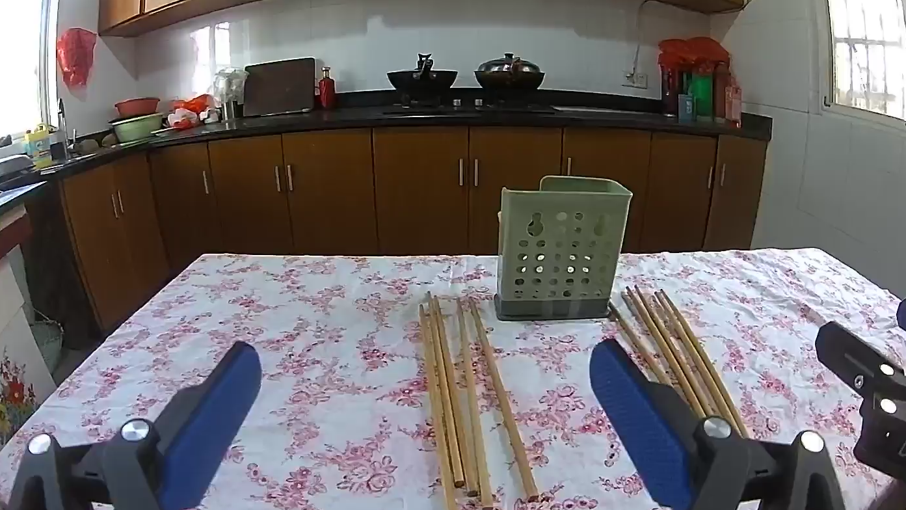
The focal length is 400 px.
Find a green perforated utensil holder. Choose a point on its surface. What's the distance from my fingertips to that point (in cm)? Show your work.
Where the fingertips would meet: at (426, 339), depth ~ 13.1 cm
Green perforated utensil holder: at (559, 248), depth ~ 38.8 cm
Ahead = object depth - fingertip depth = 38.8 - 13.1 = 25.7 cm
Right of the fingertips ~ 13.4 cm
Down from the fingertips ~ -2.1 cm
Total distance = sqrt(ahead**2 + right**2 + down**2) = sqrt(25.7**2 + 13.4**2 + (-2.1)**2) = 29.1 cm
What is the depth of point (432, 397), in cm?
30.5
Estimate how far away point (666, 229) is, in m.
1.615
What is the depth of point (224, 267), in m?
0.548
